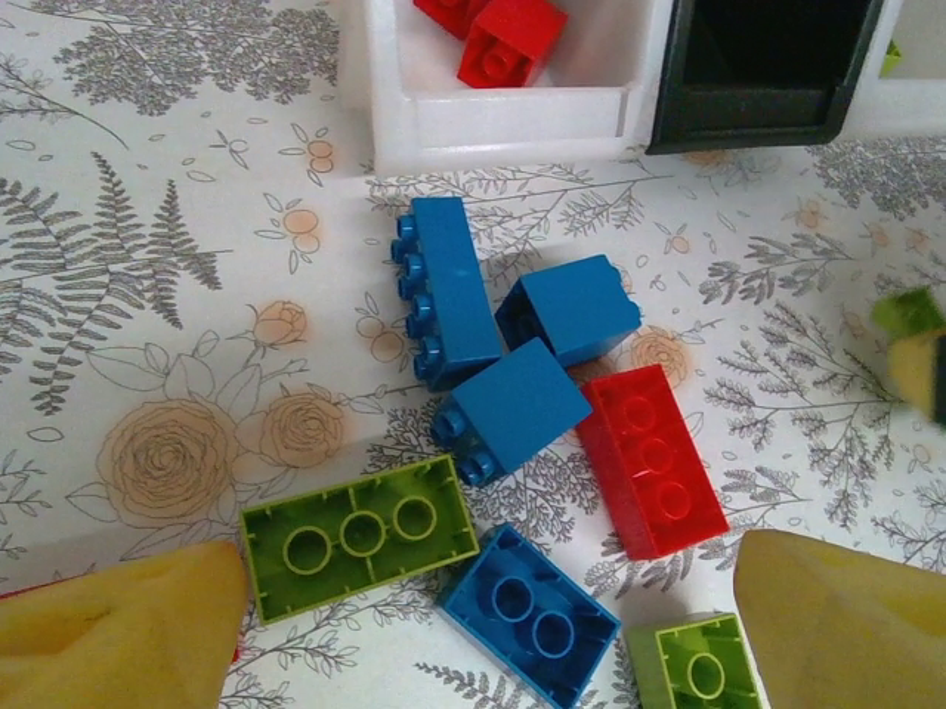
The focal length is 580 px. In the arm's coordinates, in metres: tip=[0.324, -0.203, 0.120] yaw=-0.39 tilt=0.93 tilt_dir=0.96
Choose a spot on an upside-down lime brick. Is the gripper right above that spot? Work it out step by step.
Upside-down lime brick: at (359, 532)
Going straight down, the gripper lands at: (396, 596)
Offset right in the image ~ -0.015 m
Offset up in the image ~ 0.018 m
Image right, in the arm's axes = (cos(yaw), sin(yaw)) = (cos(-0.39), sin(-0.39)) = (0.925, -0.380)
Image up, in the arm's axes = (-sin(yaw), cos(yaw)) = (0.380, 0.925)
Move = offset right * image right + offset up * image up = -0.015 * (0.925, -0.380) + 0.018 * (0.380, 0.925) = (-0.007, 0.022) m
Target = tip + move = (0.324, -0.203) + (-0.007, 0.022) = (0.317, -0.181) m
Length of the move = sqrt((-0.007)**2 + 0.022**2) = 0.023 m
Lined up (within 0.02 m)? 0.023 >= 0.02, so no
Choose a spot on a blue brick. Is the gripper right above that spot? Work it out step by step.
Blue brick: at (529, 613)
Going straight down, the gripper lands at: (396, 596)
Offset right in the image ~ 0.040 m
Offset up in the image ~ -0.005 m
Image right, in the arm's axes = (cos(yaw), sin(yaw)) = (cos(-0.39), sin(-0.39)) = (0.925, -0.380)
Image up, in the arm's axes = (-sin(yaw), cos(yaw)) = (0.380, 0.925)
Move = offset right * image right + offset up * image up = 0.040 * (0.925, -0.380) + (-0.005) * (0.380, 0.925) = (0.035, -0.020) m
Target = tip + move = (0.324, -0.203) + (0.035, -0.020) = (0.359, -0.223) m
Length of the move = sqrt(0.035**2 + (-0.020)**2) = 0.040 m
Lined up (within 0.02 m)? 0.040 >= 0.02, so no
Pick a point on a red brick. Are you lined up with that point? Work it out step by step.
Red brick: at (651, 458)
Going straight down, the gripper lands at: (396, 596)
Offset right in the image ~ 0.085 m
Offset up in the image ~ 0.046 m
Image right, in the arm's axes = (cos(yaw), sin(yaw)) = (cos(-0.39), sin(-0.39)) = (0.925, -0.380)
Image up, in the arm's axes = (-sin(yaw), cos(yaw)) = (0.380, 0.925)
Move = offset right * image right + offset up * image up = 0.085 * (0.925, -0.380) + 0.046 * (0.380, 0.925) = (0.096, 0.010) m
Target = tip + move = (0.324, -0.203) + (0.096, 0.010) = (0.420, -0.193) m
Length of the move = sqrt(0.096**2 + 0.010**2) = 0.097 m
Lined up (within 0.02 m)? 0.097 >= 0.02, so no
